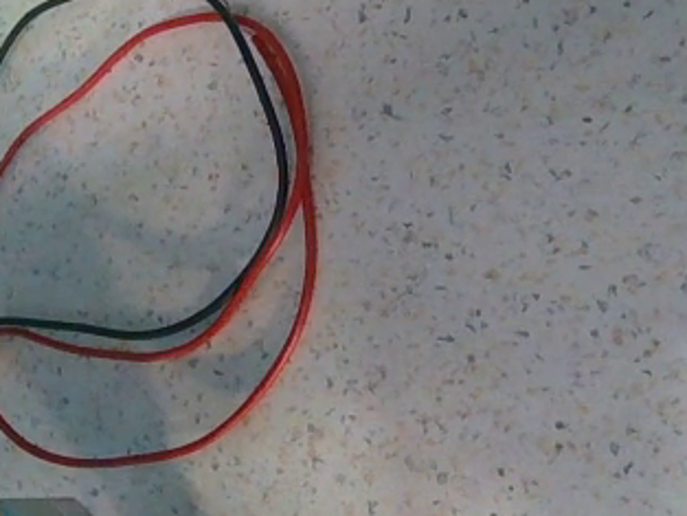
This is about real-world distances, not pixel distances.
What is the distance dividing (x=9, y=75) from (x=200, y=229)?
13.2 centimetres

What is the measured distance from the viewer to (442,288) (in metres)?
0.241

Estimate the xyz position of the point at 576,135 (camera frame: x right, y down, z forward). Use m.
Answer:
(0.059, -0.032, 0.219)

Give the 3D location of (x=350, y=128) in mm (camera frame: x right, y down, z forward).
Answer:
(2, -39, 259)

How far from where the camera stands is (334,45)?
0.262 meters

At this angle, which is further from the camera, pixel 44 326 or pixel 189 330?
pixel 44 326

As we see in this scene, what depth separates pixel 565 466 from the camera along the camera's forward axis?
22.1 centimetres

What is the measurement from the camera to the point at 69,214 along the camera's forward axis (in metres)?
0.332

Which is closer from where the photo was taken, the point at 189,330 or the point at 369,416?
the point at 369,416

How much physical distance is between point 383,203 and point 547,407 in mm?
74

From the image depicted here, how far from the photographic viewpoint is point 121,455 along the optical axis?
0.313 meters

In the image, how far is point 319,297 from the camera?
26.4cm

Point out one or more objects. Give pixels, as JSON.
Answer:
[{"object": "cables", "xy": [293, 185]}]

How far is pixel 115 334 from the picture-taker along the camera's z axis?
31.2 centimetres

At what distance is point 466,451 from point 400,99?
10.0 centimetres

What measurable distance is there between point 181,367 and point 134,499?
0.052 m

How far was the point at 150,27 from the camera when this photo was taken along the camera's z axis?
30.7 centimetres

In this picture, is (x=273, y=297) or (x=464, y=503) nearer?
(x=464, y=503)
